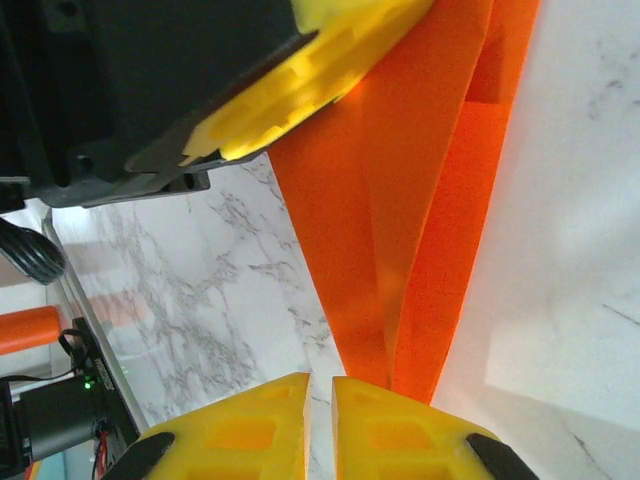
Q: Camera distance of pixel x=38, y=331?
A: The camera sees pixel x=38, y=331 at a depth of 52.4 centimetres.
Q: If I'm looking through this camera, how far away is pixel x=288, y=363?
A: The camera depth at pixel x=288, y=363 is 15.1 centimetres.
Q: Which is the more distant of pixel x=312, y=215 and pixel x=239, y=215?
A: Comparing pixel x=312, y=215 with pixel x=239, y=215, the object at greater depth is pixel x=239, y=215.
